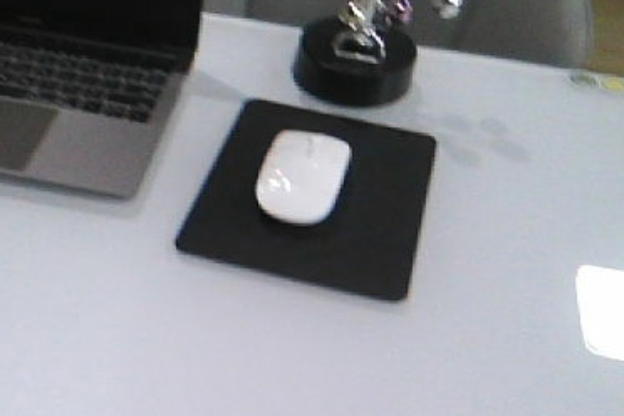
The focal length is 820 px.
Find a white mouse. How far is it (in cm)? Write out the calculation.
Pixel: (301, 176)
Opposite edges: (264, 164), (340, 189)
Size in the image = sqrt((340 - 264)^2 + (189 - 164)^2) = 80 px
True size ≈ 5.8 cm
Depth = focal length * true size / size in the image = 820 * 5.8 / 80 = 59.5 cm
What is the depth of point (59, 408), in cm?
47.1
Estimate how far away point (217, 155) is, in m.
0.647
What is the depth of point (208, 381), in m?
0.492
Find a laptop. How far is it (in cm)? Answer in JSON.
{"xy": [29, 59], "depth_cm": 69.9}
